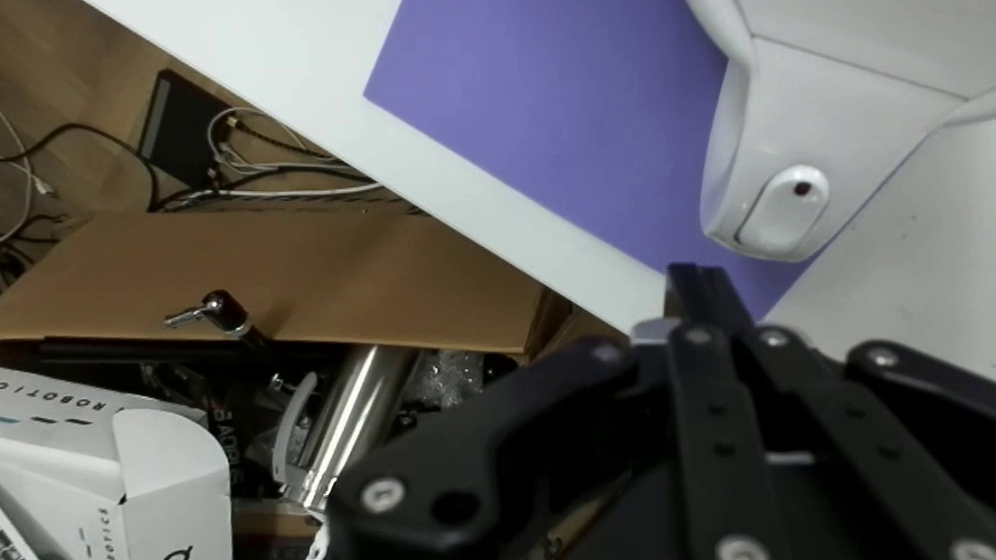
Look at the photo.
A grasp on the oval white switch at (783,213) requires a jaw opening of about 0.016 m.
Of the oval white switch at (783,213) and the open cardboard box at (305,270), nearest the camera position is the oval white switch.
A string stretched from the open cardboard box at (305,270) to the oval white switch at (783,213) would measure 0.808 m.
